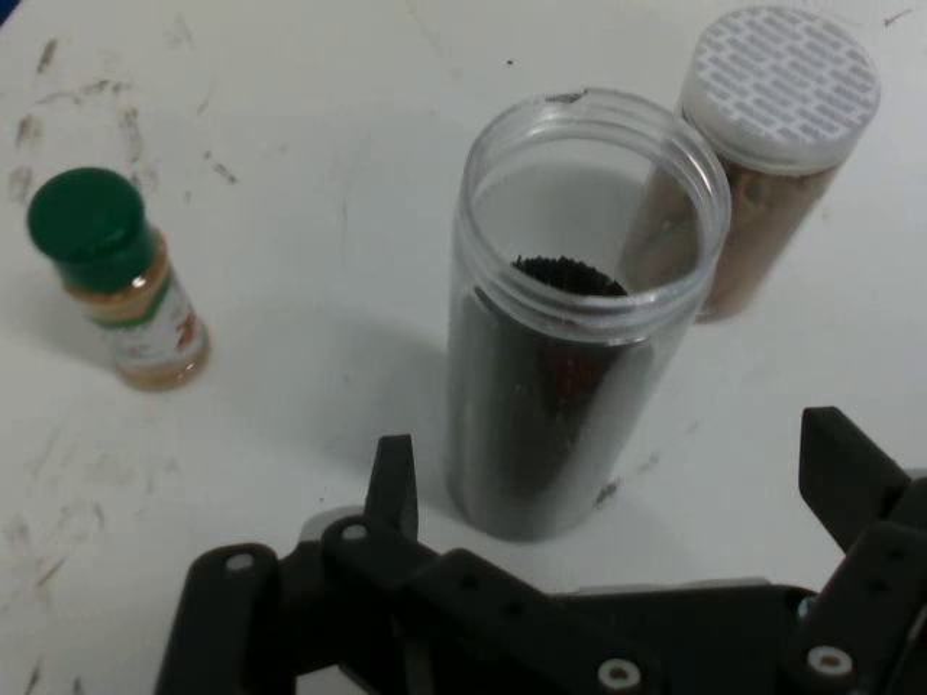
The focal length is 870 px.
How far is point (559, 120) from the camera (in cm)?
20.9
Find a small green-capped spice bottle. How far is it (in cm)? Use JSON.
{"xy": [84, 217], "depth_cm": 28.2}
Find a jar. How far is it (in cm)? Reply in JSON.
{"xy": [555, 369], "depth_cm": 21.1}
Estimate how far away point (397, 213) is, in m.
0.41
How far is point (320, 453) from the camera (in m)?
0.35
